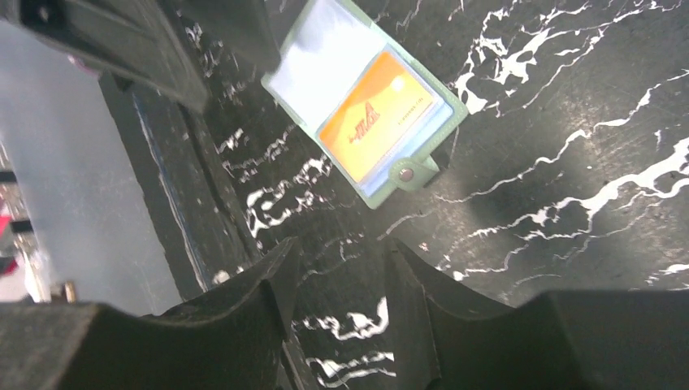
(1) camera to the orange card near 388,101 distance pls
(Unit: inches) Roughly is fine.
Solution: 10 in
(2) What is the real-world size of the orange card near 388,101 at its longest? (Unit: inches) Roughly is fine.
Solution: 3 in
